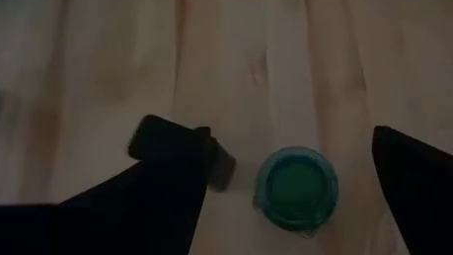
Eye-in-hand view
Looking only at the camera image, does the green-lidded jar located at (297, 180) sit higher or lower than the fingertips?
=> The green-lidded jar located at (297, 180) is lower in the camera image.
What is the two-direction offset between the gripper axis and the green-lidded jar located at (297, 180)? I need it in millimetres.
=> In the gripper frame, pointing the fingers straight at the green-lidded jar located at (297, 180) calls for a shift of 7 mm to the right and 51 mm down.
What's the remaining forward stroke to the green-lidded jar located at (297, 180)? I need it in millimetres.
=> The axial distance from the jaws to the green-lidded jar located at (297, 180) is 49 mm.
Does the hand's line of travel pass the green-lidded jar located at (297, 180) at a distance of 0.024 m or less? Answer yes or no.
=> No
